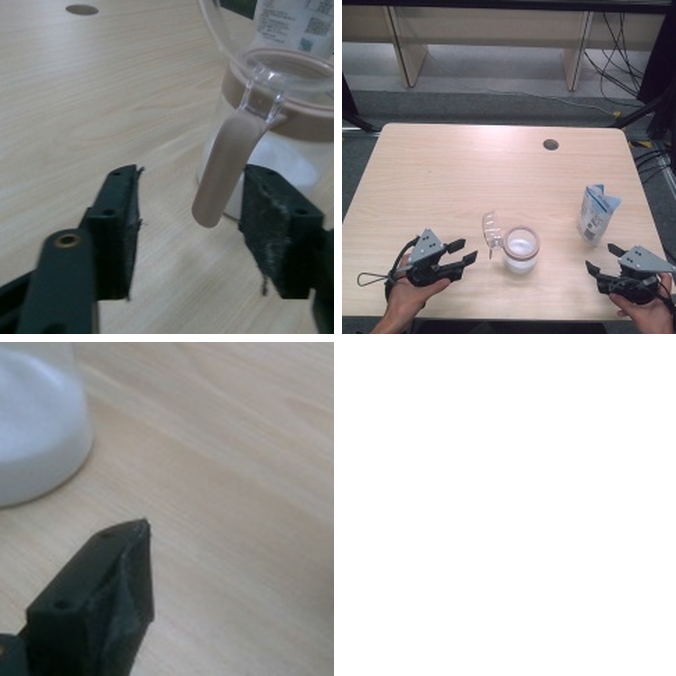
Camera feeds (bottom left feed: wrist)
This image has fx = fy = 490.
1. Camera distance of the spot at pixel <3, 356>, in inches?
6.9
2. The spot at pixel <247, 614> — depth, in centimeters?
17.5
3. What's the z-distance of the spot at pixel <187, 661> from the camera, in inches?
6.5
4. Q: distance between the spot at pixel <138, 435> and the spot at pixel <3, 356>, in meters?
0.085
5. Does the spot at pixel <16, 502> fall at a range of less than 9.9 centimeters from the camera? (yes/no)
No
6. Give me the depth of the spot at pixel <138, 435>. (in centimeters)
24.7
